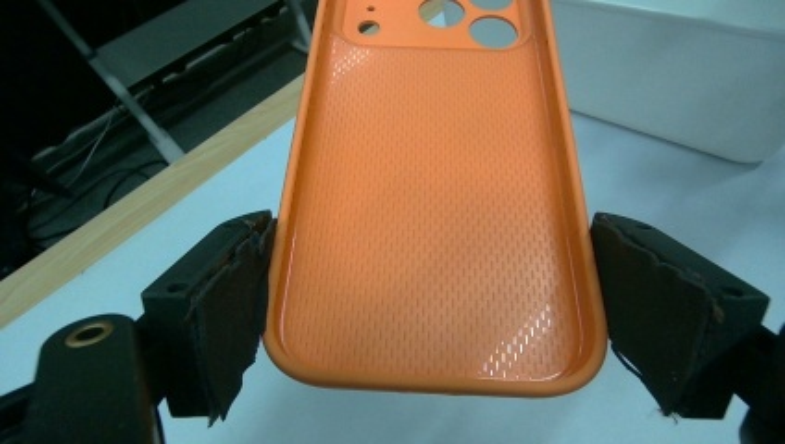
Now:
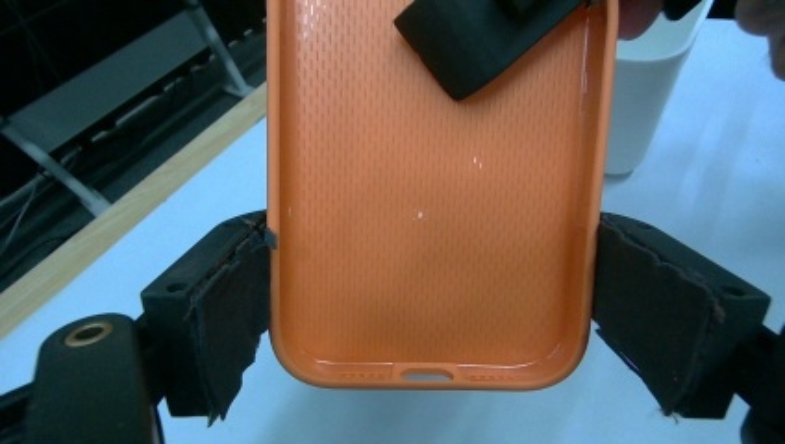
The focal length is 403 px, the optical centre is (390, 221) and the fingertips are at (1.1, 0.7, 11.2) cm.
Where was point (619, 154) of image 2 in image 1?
[744, 140]
